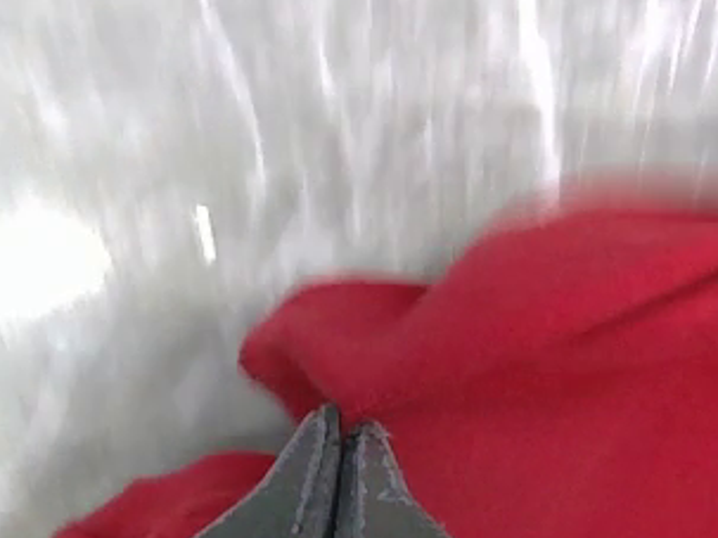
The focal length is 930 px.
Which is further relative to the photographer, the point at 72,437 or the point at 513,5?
the point at 513,5

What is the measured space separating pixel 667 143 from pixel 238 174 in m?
0.185

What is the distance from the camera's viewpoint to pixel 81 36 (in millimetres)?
332

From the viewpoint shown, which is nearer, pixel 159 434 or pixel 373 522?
pixel 373 522

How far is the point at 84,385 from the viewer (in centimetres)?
32.8

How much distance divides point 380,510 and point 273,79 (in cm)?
27.1

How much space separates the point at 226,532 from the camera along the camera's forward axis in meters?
0.094

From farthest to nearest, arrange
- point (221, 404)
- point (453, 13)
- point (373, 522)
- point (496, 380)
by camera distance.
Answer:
1. point (453, 13)
2. point (221, 404)
3. point (496, 380)
4. point (373, 522)

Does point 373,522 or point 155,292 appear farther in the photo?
point 155,292

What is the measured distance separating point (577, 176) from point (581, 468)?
123 mm

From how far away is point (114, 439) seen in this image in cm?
33.0

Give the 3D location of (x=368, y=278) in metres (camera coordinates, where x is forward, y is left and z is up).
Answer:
(0.356, -0.004, -0.004)

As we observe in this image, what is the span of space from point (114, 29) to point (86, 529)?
17.5cm

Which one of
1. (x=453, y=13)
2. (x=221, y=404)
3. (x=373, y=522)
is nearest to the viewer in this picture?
(x=373, y=522)

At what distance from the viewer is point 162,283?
336 mm

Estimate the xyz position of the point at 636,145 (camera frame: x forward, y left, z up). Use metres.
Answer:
(0.393, -0.117, 0.052)

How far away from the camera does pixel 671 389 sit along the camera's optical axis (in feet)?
1.095

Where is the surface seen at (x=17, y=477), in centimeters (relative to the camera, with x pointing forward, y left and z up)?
(32.0, 11.8, -7.2)

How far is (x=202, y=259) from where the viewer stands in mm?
341

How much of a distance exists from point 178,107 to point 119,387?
0.337 feet

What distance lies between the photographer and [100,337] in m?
0.330

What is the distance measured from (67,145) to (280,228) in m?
0.080

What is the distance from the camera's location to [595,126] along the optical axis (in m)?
0.388
